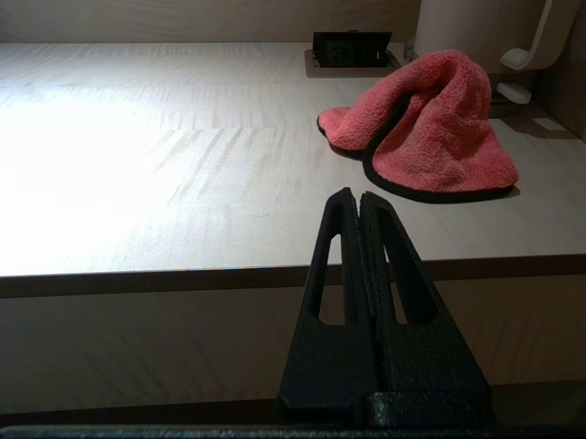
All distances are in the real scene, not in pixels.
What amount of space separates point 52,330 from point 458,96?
0.339 meters

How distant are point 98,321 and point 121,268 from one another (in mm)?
48

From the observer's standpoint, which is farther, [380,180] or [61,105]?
[61,105]

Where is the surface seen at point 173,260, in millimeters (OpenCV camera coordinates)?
(-77, 26, 262)

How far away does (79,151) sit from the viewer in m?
0.384

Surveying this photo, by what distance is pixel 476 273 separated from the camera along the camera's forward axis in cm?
25.7

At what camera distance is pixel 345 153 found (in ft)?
1.193

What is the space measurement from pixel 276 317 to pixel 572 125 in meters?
0.365

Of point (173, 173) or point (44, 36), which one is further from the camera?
point (44, 36)

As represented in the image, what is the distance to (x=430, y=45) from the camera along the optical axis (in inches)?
16.35

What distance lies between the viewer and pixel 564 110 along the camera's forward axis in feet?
1.293

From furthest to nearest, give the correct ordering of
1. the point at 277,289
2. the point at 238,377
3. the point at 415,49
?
the point at 415,49 > the point at 238,377 > the point at 277,289

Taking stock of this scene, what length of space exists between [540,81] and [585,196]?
19.5 cm

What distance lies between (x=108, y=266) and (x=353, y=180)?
0.191 metres

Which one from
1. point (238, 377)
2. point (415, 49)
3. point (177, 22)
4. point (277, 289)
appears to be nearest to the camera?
point (277, 289)

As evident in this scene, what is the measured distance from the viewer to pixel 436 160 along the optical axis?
298 millimetres

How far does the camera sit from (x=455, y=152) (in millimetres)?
306

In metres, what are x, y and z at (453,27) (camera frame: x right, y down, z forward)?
(0.163, -0.195, 0.384)

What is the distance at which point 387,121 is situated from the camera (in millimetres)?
329

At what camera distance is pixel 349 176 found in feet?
1.092

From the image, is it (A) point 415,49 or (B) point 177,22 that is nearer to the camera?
(A) point 415,49

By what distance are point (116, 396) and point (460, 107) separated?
36.0 centimetres

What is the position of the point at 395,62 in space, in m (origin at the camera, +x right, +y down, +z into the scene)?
(0.153, -0.234, 0.572)
